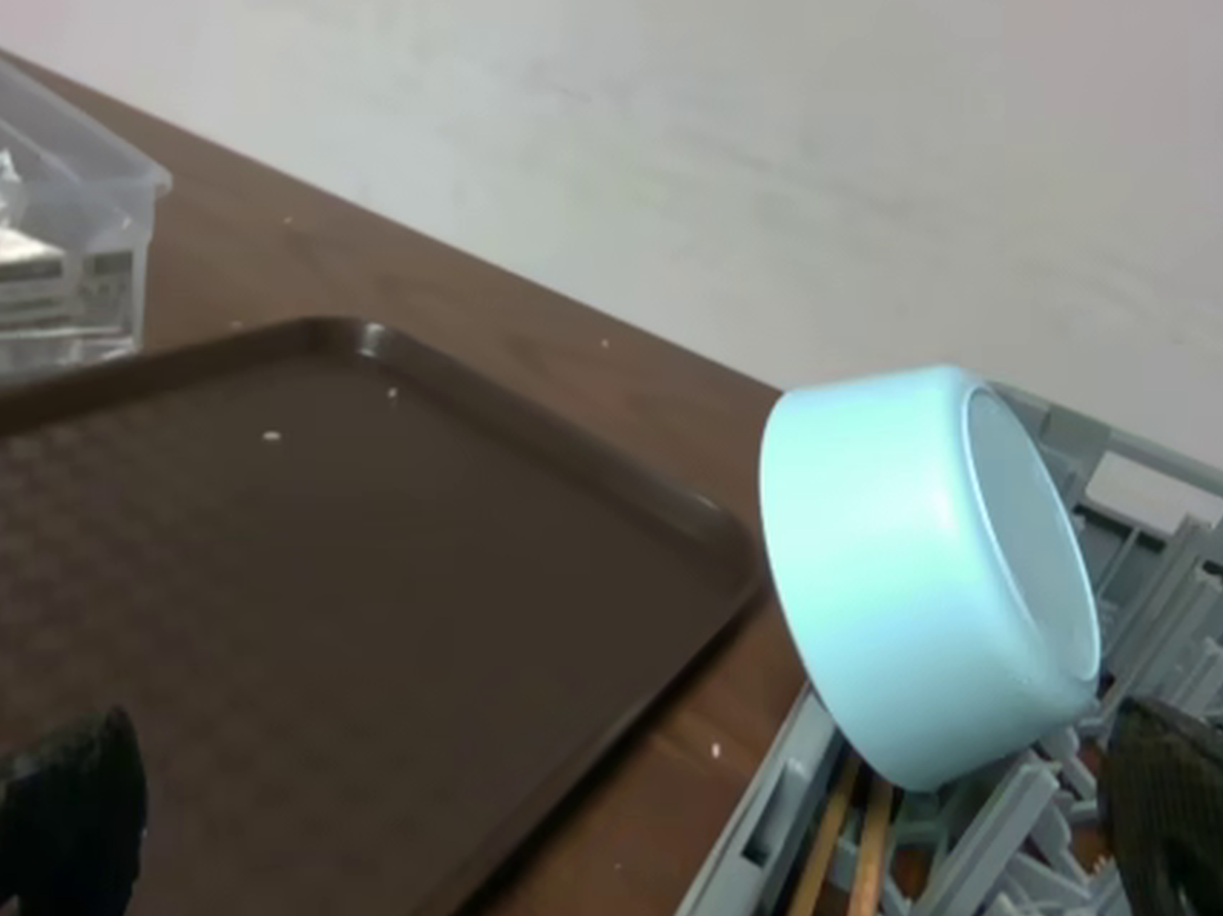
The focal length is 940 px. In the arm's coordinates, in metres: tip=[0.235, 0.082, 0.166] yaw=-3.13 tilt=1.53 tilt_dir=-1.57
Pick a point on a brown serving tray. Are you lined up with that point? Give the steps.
Brown serving tray: at (265, 535)
Where the gripper would land, going straight down: below the image
Offset right in the image ≈ -0.117 m
Offset up in the image ≈ 0.252 m
Image right, in the arm's axes = (cos(yaw), sin(yaw)) = (cos(-3.13), sin(-3.13)) = (-1.000, -0.012)
Image up, in the arm's axes = (-sin(yaw), cos(yaw)) = (0.012, -1.000)
Move = offset right × image right + offset up × image up = -0.117 × (-1.000, -0.012) + 0.252 × (0.012, -1.000) = (0.120, -0.251) m
Target = tip + move = (0.235, 0.082) + (0.120, -0.251) = (0.355, -0.169) m
Length of the move = √(0.120² + (-0.251)²) = 0.278 m
Lined up (within 0.02 m)? 0.278 ≥ 0.02, so no
